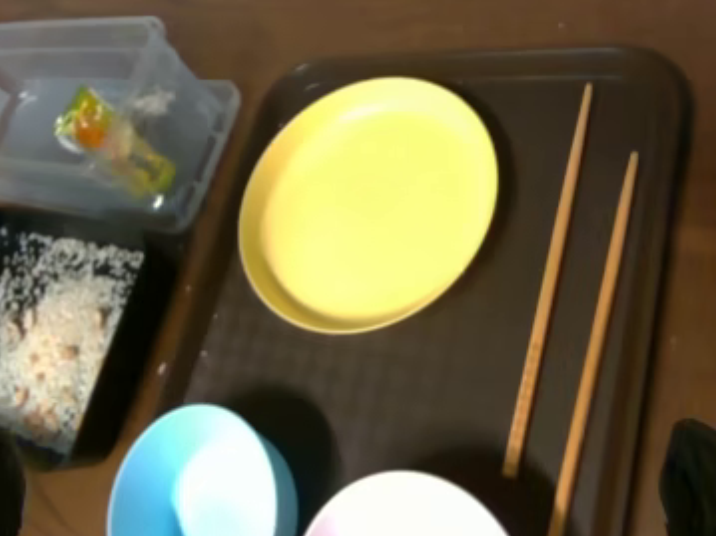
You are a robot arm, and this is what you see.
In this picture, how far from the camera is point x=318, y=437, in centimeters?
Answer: The depth is 40.0 centimeters.
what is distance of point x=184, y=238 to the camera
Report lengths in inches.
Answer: Around 19.9 inches.
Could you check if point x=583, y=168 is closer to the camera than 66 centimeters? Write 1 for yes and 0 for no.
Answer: 1
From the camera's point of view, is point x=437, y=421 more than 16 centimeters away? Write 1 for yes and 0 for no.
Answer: 1
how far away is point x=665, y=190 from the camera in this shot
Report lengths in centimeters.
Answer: Roughly 36.1 centimeters.
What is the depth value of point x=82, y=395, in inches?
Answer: 19.4 inches or so.
